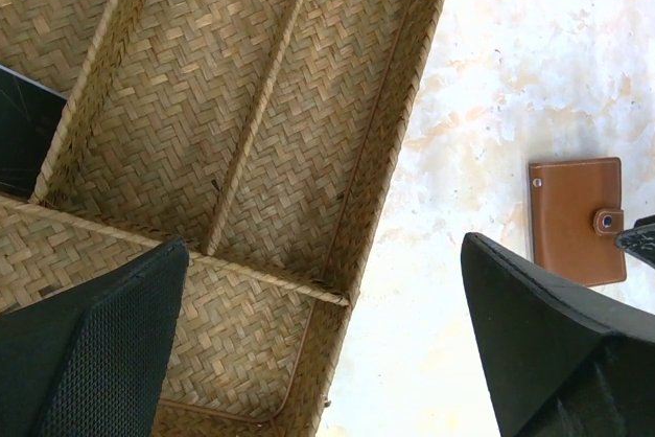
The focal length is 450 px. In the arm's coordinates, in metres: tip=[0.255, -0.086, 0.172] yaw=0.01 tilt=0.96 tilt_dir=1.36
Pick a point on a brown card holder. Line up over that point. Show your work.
Brown card holder: pixel (576, 185)
Spot straight below the gripper: (256, 229)
Error right in the picture: about 0.253 m
Error up in the picture: about 0.032 m
Picture right, in the arm's axes = (cos(yaw), sin(yaw)) = (cos(0.01), sin(0.01)) = (1.000, 0.010)
Picture up, in the arm's axes = (-sin(yaw), cos(yaw)) = (-0.010, 1.000)
Move = error right * picture right + error up * picture up = 0.253 * (1.000, 0.010) + 0.032 * (-0.010, 1.000) = (0.253, 0.035) m
Target = tip + move = (0.255, -0.086) + (0.253, 0.035) = (0.508, -0.051) m
Distance to move = sqrt(0.253^2 + 0.035^2) = 0.255 m
Lined up before moving (within 0.02 m)? 0.255 >= 0.02, so no
